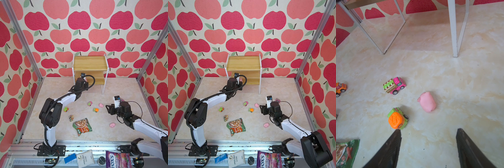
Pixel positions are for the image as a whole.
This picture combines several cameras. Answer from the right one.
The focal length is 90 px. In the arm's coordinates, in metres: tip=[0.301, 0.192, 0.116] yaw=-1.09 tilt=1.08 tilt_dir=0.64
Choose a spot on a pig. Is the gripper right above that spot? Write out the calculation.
Pig: at (427, 101)
Where the gripper would land: (443, 139)
Offset right in the image ≈ -0.023 m
Offset up in the image ≈ 0.064 m
Image right, in the arm's axes = (cos(yaw), sin(yaw)) = (cos(-1.09), sin(-1.09)) = (0.462, -0.887)
Image up, in the arm's axes = (-sin(yaw), cos(yaw)) = (0.887, 0.462)
Move = offset right · image right + offset up · image up = -0.023 · (0.462, -0.887) + 0.064 · (0.887, 0.462) = (0.046, 0.050) m
Target = tip + move = (0.301, 0.192) + (0.046, 0.050) = (0.347, 0.242) m
Distance to move = √(0.046² + 0.050²) = 0.068 m
Lined up (within 0.02 m)? 0.068 ≥ 0.02, so no
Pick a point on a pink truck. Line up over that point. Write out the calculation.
Pink truck: at (394, 85)
Where the gripper would land: (443, 139)
Offset right in the image ≈ -0.110 m
Offset up in the image ≈ 0.114 m
Image right, in the arm's axes = (cos(yaw), sin(yaw)) = (cos(-1.09), sin(-1.09)) = (0.462, -0.887)
Image up, in the arm's axes = (-sin(yaw), cos(yaw)) = (0.887, 0.462)
Move = offset right · image right + offset up · image up = -0.110 · (0.462, -0.887) + 0.114 · (0.887, 0.462) = (0.050, 0.150) m
Target = tip + move = (0.301, 0.192) + (0.050, 0.150) = (0.351, 0.342) m
Distance to move = √(0.050² + 0.150²) = 0.158 m
Already lined up (within 0.02 m)? 0.158 ≥ 0.02, so no
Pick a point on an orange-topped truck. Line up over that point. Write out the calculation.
Orange-topped truck: at (397, 118)
Where the gripper would land: (443, 139)
Offset right in the image ≈ -0.082 m
Offset up in the image ≈ 0.035 m
Image right, in the arm's axes = (cos(yaw), sin(yaw)) = (cos(-1.09), sin(-1.09)) = (0.462, -0.887)
Image up, in the arm's axes = (-sin(yaw), cos(yaw)) = (0.887, 0.462)
Move = offset right · image right + offset up · image up = -0.082 · (0.462, -0.887) + 0.035 · (0.887, 0.462) = (-0.007, 0.089) m
Target = tip + move = (0.301, 0.192) + (-0.007, 0.089) = (0.294, 0.281) m
Distance to move = √((-0.007)² + 0.089²) = 0.089 m
Already lined up (within 0.02 m)? 0.089 ≥ 0.02, so no
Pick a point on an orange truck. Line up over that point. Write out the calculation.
Orange truck: at (336, 88)
Where the gripper would land: (443, 139)
Offset right in the image ≈ -0.339 m
Offset up in the image ≈ 0.144 m
Image right, in the arm's axes = (cos(yaw), sin(yaw)) = (cos(-1.09), sin(-1.09)) = (0.462, -0.887)
Image up, in the arm's axes = (-sin(yaw), cos(yaw)) = (0.887, 0.462)
Move = offset right · image right + offset up · image up = -0.339 · (0.462, -0.887) + 0.144 · (0.887, 0.462) = (-0.029, 0.367) m
Target = tip + move = (0.301, 0.192) + (-0.029, 0.367) = (0.272, 0.559) m
Distance to move = √((-0.029)² + 0.367²) = 0.368 m
Already lined up (within 0.02 m)? 0.368 ≥ 0.02, so no
